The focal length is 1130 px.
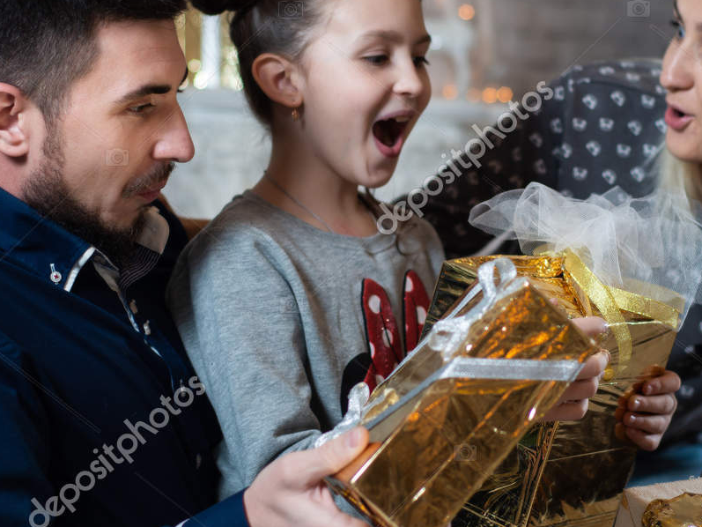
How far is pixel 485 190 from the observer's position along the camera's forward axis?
1790mm

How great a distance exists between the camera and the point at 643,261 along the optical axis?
1232 mm

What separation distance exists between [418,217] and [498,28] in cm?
237

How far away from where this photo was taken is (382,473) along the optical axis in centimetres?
94

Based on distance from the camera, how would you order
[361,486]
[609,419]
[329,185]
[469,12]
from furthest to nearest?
[469,12] > [329,185] > [609,419] > [361,486]

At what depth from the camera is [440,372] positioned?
0.96 meters

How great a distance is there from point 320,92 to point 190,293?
0.30 meters

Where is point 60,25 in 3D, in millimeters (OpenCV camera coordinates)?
(-303, -248, 1193)

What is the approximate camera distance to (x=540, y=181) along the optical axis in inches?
73.4

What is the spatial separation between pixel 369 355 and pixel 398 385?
366 mm

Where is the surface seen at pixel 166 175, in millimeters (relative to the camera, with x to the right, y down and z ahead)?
(-203, -97, 1255)

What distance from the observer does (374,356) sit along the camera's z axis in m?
1.35

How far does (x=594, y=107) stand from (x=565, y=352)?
3.07 ft

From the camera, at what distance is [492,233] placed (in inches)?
69.7

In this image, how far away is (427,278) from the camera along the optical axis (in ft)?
5.00

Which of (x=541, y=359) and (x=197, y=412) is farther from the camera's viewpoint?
(x=197, y=412)

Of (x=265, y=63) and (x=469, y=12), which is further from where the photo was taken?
(x=469, y=12)

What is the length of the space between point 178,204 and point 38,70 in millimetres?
1668

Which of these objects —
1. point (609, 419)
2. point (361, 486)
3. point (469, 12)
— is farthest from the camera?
point (469, 12)

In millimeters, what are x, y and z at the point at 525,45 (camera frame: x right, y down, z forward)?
(611, -763, 3941)

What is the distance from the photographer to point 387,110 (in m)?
1.41

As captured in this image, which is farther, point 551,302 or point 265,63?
point 265,63

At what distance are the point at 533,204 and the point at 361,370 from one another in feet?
0.92
